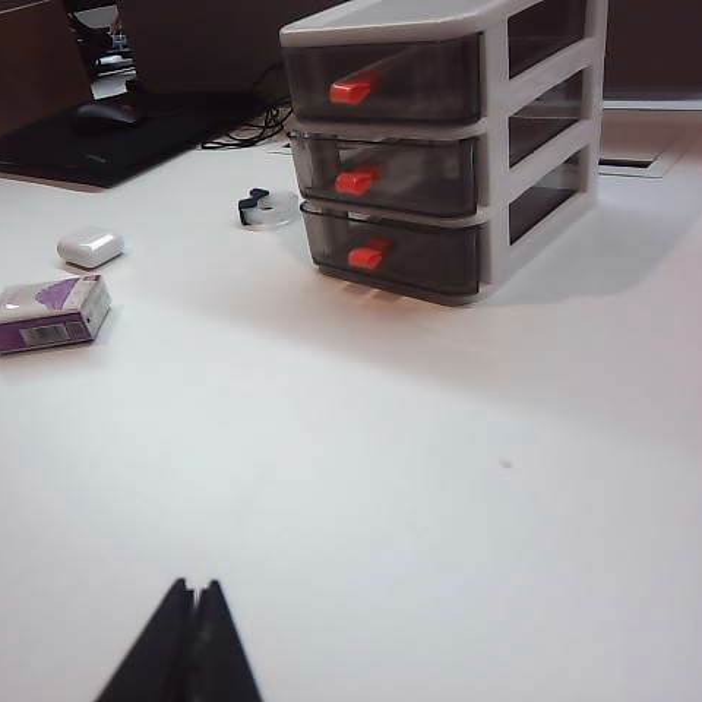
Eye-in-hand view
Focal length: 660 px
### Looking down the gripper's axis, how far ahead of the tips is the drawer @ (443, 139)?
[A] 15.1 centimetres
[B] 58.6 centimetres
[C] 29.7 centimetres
[C]

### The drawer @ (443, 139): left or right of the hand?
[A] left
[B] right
[B]

